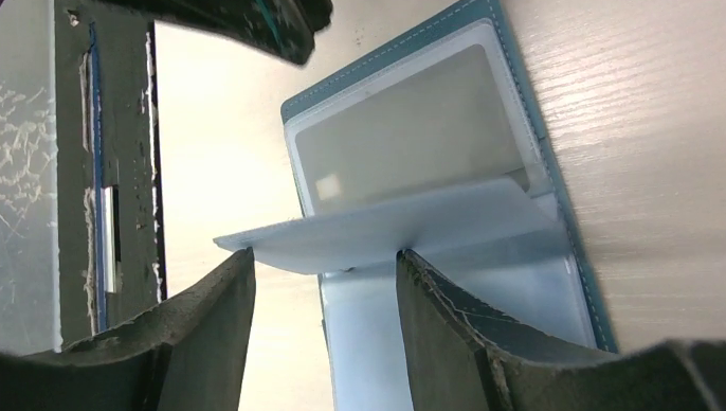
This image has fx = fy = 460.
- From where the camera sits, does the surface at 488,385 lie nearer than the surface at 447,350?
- Yep
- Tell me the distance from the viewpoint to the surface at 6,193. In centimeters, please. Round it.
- Roughly 37 centimeters.
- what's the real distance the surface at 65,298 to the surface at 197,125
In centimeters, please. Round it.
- It's about 17 centimeters.
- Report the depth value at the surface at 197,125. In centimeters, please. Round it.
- Depth: 25 centimeters.
